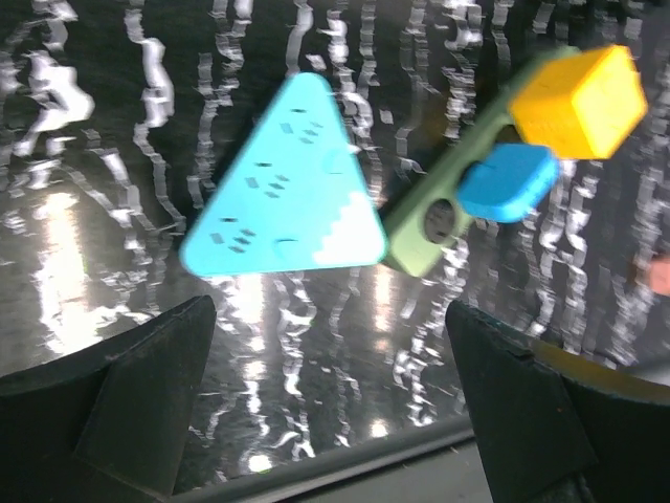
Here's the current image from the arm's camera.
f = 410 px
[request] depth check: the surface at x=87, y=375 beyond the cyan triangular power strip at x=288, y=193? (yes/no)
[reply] No
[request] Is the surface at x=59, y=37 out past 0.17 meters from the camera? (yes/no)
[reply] Yes
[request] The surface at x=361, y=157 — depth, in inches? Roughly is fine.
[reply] 13 inches
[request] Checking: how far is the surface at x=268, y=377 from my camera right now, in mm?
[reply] 327 millimeters
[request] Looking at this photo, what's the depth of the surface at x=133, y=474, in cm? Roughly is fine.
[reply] 9 centimeters
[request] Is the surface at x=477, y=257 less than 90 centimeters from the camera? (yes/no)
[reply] Yes
